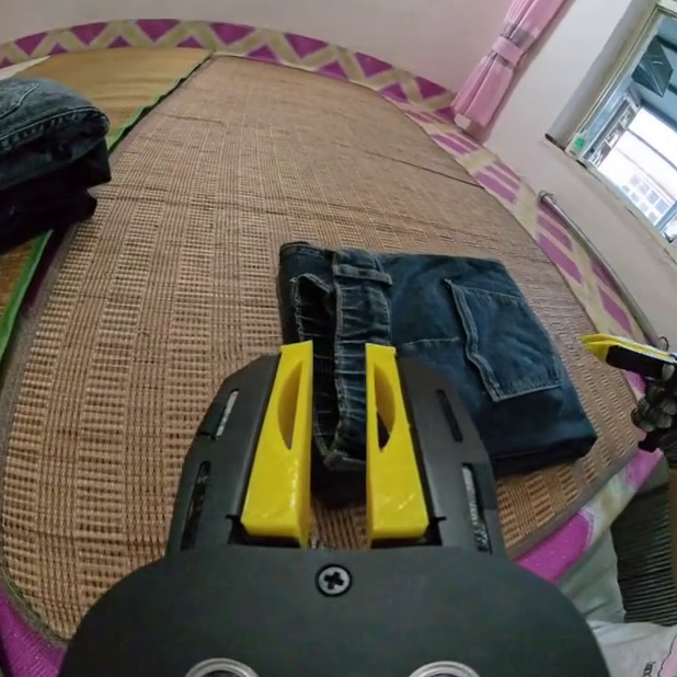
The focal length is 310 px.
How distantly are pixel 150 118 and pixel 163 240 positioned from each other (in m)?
0.444

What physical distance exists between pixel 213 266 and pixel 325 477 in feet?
0.832

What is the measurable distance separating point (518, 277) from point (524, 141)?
56.54 inches

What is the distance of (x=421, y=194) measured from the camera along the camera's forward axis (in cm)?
64.0

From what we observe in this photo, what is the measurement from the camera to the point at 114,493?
0.172 meters

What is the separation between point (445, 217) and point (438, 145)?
717mm

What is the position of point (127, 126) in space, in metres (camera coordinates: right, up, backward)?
(-0.418, 0.418, -0.438)

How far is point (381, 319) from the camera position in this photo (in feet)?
0.932

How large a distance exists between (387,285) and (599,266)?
132.7cm

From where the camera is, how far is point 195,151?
0.460 m

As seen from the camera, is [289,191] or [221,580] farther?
[289,191]

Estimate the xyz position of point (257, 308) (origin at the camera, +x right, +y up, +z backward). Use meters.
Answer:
(-0.084, 0.032, -0.315)

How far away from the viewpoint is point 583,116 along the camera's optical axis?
1065mm

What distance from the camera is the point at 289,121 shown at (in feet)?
2.276

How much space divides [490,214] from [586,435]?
0.631 meters

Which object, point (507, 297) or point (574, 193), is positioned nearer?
point (507, 297)

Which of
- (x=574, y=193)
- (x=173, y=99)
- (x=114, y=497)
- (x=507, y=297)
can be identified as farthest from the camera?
(x=574, y=193)

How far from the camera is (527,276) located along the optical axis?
23.03 inches

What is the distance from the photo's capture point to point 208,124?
1.797ft

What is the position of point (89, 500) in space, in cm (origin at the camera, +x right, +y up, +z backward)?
(-18.2, -11.6, -16.1)

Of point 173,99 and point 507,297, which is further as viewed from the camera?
point 173,99

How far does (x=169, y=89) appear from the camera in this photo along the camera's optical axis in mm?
629

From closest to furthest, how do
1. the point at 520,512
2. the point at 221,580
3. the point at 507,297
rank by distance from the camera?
the point at 221,580, the point at 520,512, the point at 507,297
